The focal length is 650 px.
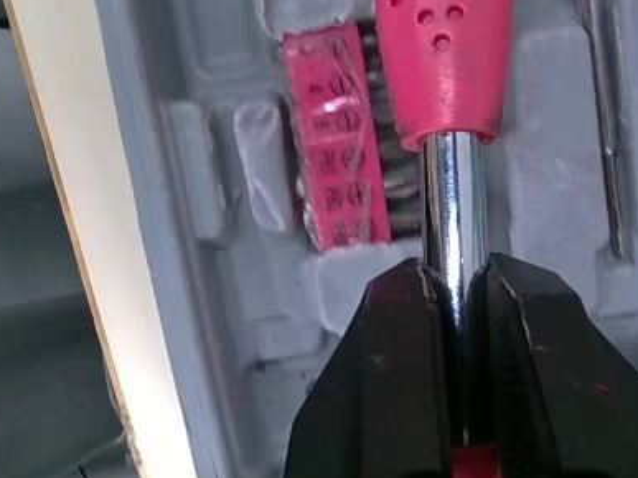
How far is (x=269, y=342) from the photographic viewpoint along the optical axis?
0.519 ft

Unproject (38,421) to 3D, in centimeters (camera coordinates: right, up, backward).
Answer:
(-13.4, -8.8, -33.2)

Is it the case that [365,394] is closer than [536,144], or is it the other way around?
[365,394]

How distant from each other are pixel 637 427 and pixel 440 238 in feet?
0.137

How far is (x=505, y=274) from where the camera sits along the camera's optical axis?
0.277ft

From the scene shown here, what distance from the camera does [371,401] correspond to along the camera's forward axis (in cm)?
6.4

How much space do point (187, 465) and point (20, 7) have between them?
0.122 m

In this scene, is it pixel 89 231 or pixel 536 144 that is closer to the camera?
pixel 536 144

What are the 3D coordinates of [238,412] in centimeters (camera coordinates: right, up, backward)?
(-1.9, -4.1, -15.9)

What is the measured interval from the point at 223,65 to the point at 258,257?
44mm

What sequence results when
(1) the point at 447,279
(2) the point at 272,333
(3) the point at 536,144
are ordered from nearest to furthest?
(1) the point at 447,279, (3) the point at 536,144, (2) the point at 272,333

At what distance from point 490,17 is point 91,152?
10.6 centimetres

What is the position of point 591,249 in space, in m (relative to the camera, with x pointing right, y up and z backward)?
(0.060, -0.002, -0.136)

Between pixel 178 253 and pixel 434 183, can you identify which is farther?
pixel 178 253

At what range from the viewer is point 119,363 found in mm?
176

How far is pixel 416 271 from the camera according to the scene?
3.55 inches

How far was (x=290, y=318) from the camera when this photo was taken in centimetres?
15.6

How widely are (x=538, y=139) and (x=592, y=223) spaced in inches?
0.87

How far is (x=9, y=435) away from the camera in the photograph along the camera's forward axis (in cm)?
31.6

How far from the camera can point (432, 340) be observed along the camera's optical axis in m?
0.071

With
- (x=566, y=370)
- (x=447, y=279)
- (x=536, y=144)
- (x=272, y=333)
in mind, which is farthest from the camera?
(x=272, y=333)

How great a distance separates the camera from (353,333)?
0.250 ft

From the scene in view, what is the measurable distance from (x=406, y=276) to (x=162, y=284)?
7.7 cm
